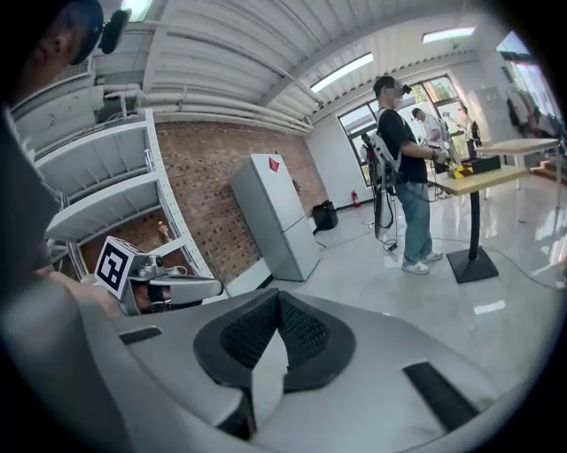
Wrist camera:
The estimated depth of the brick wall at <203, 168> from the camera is 1.416 metres.
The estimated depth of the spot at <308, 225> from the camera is 1.682 metres.
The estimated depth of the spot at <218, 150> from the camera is 1.587 metres.
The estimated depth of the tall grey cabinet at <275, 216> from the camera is 1.324 metres.
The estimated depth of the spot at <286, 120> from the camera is 2.489 metres.
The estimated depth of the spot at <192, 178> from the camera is 1.317 metres.
